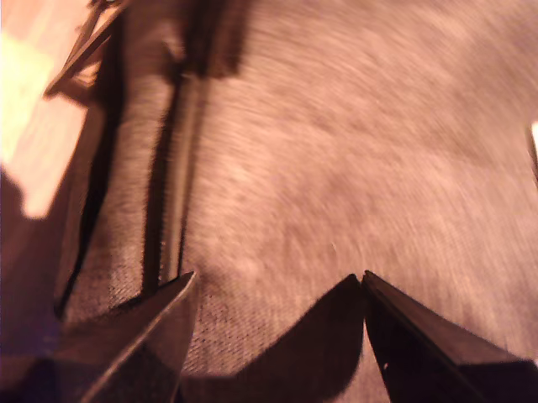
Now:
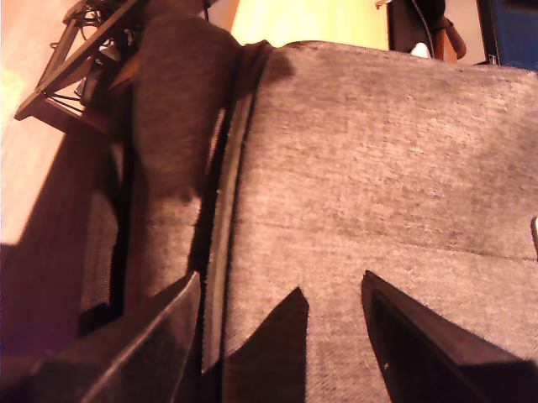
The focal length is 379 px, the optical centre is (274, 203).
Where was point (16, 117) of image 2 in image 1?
[44, 96]
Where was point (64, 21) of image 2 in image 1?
[88, 5]
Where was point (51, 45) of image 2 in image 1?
[77, 29]
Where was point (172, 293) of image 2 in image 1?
on the gripper
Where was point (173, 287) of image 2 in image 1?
on the gripper
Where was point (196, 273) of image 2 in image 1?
on the gripper
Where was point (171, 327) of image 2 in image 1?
on the gripper
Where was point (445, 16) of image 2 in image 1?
out of view
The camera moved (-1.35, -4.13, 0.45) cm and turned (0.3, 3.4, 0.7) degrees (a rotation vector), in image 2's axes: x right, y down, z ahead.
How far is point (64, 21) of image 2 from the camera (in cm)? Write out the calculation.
In image 1: (88, 5)
Lens distortion: small
With the camera's turn undone = (88, 5) rotated by (-0.3, -3.4, -0.7) degrees = (57, 4)
Disparity in y = 4 − 21 = -17 px
Pixels from centre = 4 − 203 = -199 px
Depth = (focal length × move down − pixels from centre × move ahead) / disparity = (379 × (-4.13) − (-199) × 0.45) / (-17) = (-1565.27 − (-89.55)) / (-17) = -1475.72 / (-17) = 86.8 cm
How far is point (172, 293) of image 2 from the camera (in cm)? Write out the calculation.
In image 1: it moves with the camera, so can't triangulate
Depth by eye ≈ 11.0 cm
